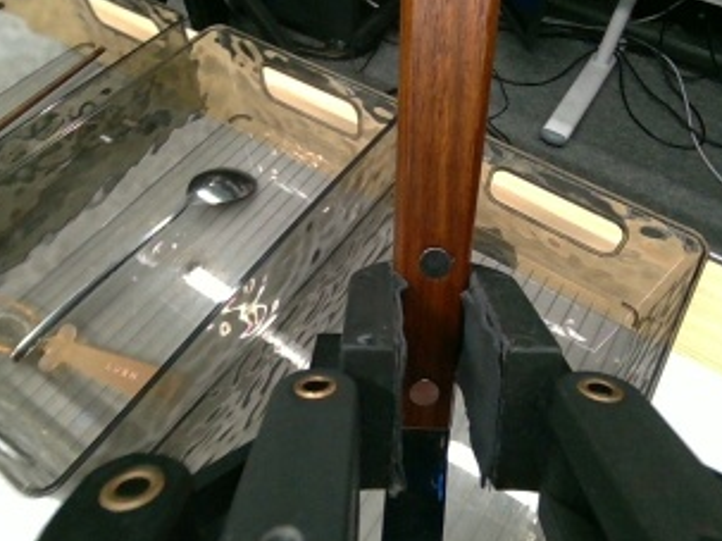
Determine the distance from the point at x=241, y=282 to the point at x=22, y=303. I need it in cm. Around 17.2 centimeters, point to point.
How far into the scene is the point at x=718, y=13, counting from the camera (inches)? Close to 61.9 inches.
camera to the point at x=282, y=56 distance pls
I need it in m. Depth: 0.331 meters.
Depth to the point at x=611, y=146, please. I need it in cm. It's roughly 131.3 centimeters from the lens.
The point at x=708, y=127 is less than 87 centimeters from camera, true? no
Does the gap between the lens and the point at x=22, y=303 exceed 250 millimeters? yes
